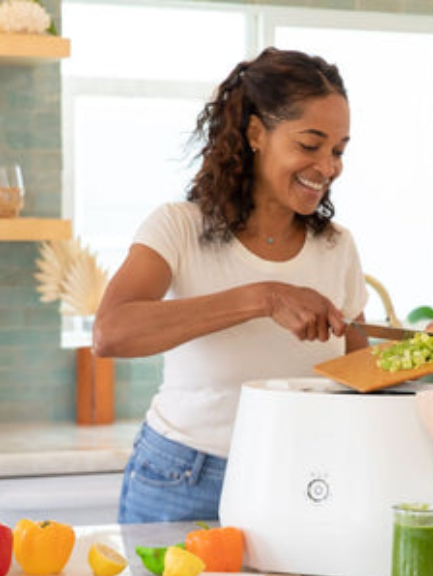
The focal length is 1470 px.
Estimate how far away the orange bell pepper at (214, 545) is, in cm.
196.9
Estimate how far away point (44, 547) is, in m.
1.985
